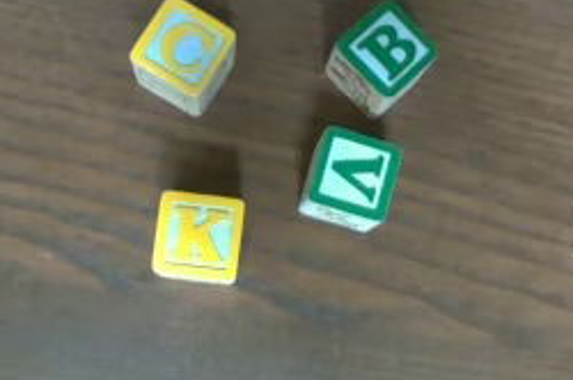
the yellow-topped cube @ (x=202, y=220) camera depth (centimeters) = 26.8
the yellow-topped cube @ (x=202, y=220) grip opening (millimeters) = 30
